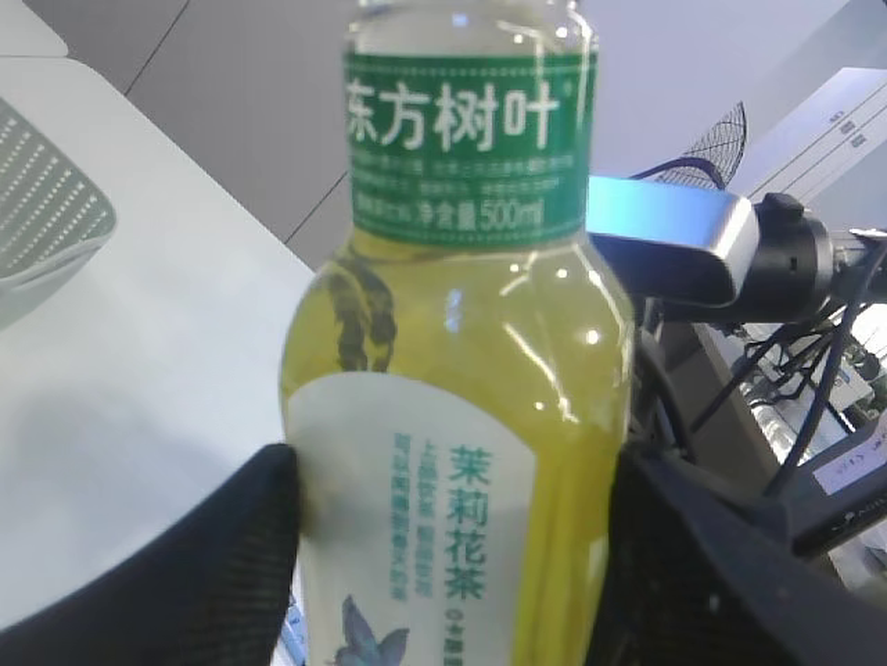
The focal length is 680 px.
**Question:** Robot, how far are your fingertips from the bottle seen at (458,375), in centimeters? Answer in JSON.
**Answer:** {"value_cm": 3.9}

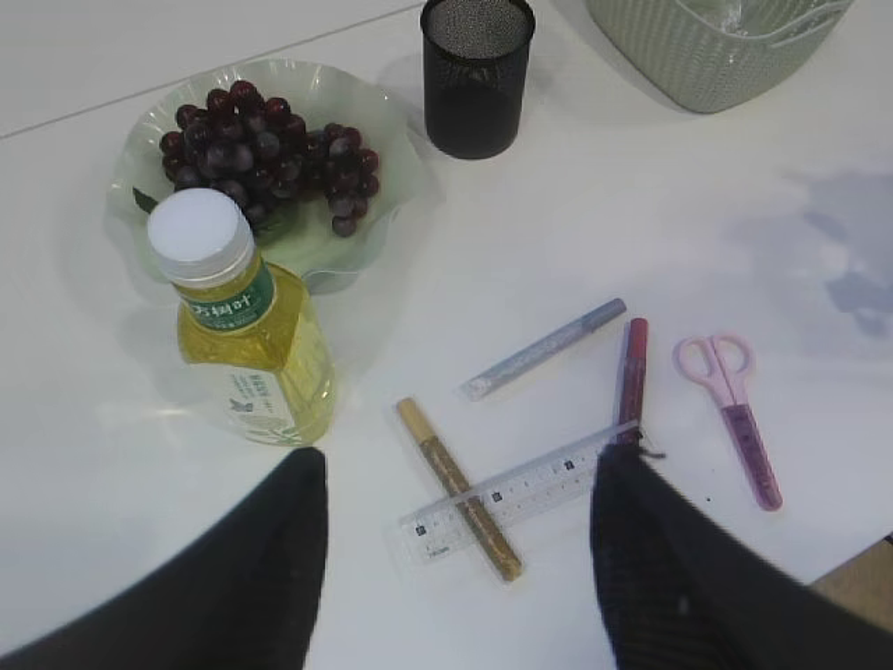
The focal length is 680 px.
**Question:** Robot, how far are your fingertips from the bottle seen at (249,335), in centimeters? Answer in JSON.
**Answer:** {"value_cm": 23.1}

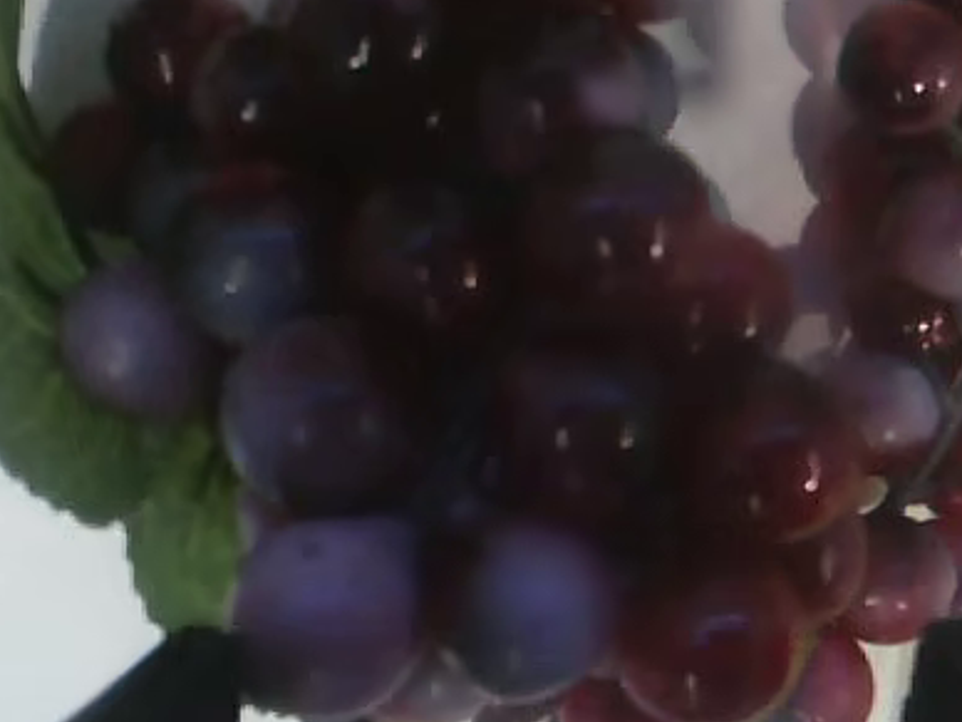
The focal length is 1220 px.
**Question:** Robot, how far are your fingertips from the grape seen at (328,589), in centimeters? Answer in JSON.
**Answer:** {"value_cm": 2.9}

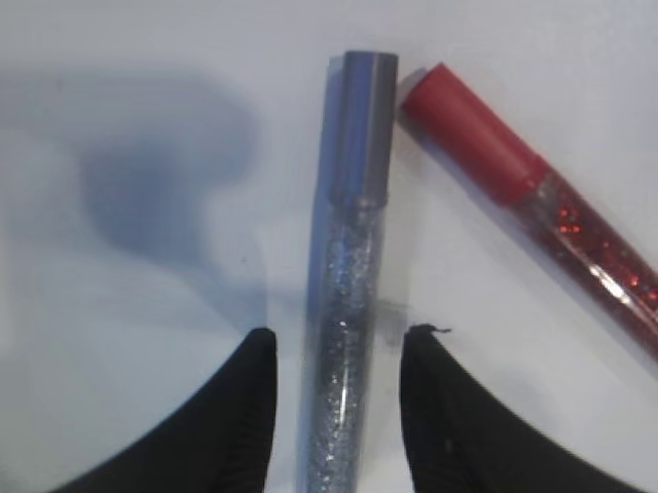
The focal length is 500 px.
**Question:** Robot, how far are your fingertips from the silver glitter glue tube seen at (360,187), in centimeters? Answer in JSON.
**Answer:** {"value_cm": 4.2}

